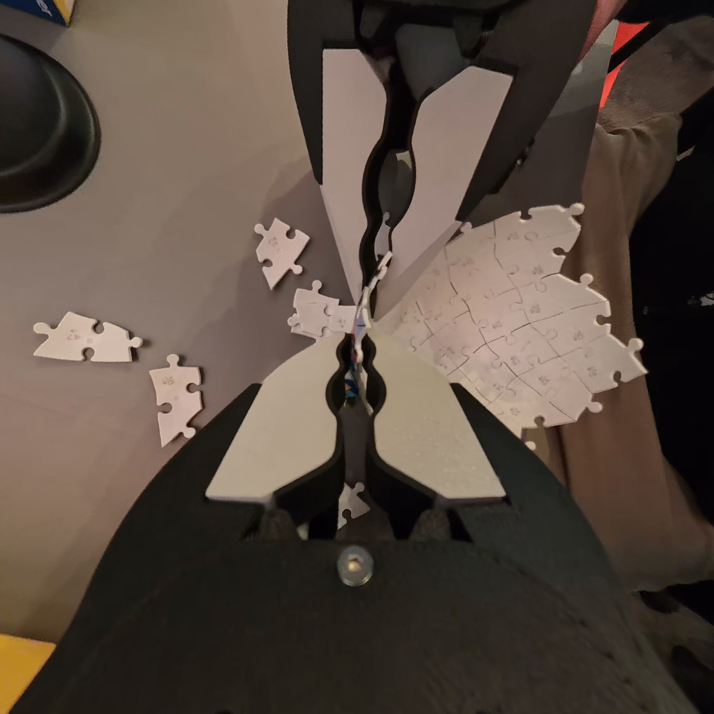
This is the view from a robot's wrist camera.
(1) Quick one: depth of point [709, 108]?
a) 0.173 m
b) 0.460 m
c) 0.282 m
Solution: c
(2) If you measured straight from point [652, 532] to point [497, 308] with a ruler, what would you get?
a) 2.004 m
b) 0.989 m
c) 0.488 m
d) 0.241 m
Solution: d
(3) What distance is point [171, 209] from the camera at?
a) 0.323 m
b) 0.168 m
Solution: b
